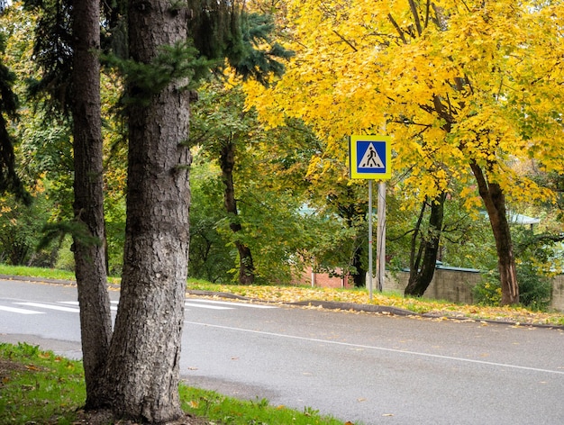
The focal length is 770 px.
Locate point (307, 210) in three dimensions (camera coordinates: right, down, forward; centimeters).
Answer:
(129, -11, 3906)

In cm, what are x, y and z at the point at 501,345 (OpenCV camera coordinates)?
(316, 191, 1116)

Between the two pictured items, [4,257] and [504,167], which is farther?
[4,257]

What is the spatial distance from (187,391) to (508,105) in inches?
378

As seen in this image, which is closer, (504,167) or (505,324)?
(505,324)

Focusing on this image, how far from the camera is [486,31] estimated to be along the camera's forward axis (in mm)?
14242

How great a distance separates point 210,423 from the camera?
5.76m

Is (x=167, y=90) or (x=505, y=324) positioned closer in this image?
(x=167, y=90)

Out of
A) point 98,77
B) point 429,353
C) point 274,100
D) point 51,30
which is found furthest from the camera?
point 274,100

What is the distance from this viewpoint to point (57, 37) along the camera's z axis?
859 centimetres

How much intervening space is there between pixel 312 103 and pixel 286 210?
14.7 meters

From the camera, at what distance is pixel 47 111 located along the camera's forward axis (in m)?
8.77

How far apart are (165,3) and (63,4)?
348 centimetres

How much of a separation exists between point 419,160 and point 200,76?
41.5 feet

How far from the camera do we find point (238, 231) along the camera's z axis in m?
28.0

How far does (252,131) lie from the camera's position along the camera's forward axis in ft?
82.0

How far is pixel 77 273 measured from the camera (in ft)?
21.3

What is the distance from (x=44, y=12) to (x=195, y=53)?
12.0ft

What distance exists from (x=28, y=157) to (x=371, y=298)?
14.3 m

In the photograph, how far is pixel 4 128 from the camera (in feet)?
31.3

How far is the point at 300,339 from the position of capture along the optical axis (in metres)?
11.6

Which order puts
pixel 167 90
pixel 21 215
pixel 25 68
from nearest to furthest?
pixel 167 90 < pixel 25 68 < pixel 21 215

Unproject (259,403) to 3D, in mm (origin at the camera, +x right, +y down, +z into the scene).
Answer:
(-212, 1768, 7156)
